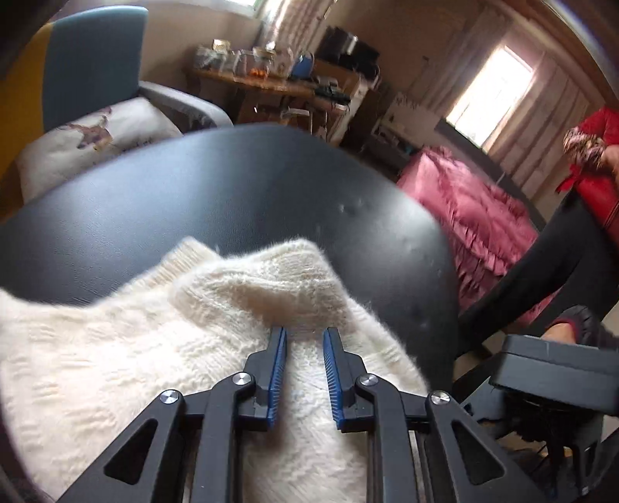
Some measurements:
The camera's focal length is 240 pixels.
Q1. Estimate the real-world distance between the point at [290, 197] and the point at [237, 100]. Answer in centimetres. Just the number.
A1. 129.2

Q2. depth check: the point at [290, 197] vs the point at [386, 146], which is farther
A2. point at [386, 146]

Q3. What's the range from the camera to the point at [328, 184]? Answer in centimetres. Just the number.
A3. 41.3

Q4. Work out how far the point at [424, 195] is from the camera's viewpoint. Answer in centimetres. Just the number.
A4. 89.0

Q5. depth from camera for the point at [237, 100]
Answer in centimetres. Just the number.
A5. 114.9

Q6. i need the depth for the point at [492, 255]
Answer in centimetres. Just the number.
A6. 81.9

